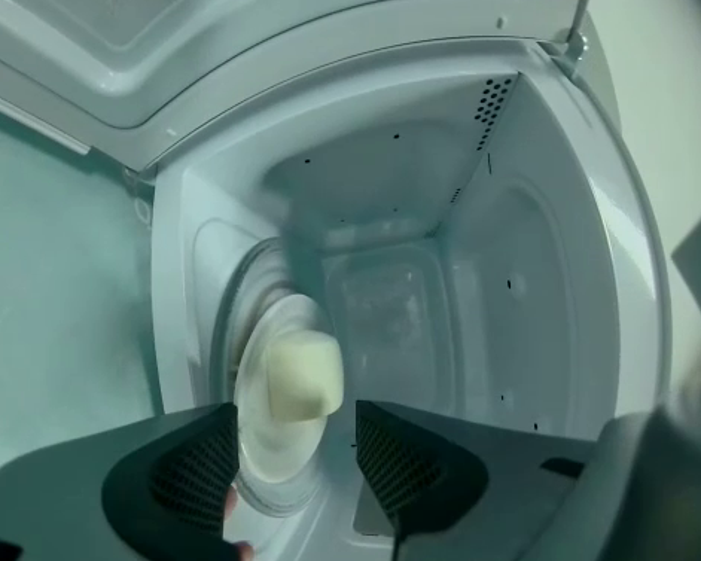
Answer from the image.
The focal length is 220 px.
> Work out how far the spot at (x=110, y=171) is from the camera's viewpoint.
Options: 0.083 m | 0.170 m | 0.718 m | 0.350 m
0.083 m
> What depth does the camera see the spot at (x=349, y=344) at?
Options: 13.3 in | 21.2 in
13.3 in
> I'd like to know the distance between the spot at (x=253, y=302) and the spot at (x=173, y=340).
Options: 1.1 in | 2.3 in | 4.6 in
2.3 in
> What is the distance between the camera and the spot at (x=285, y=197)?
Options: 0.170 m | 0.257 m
0.170 m
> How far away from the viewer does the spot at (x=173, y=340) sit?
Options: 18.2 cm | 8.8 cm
8.8 cm
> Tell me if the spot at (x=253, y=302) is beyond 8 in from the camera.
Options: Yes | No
No
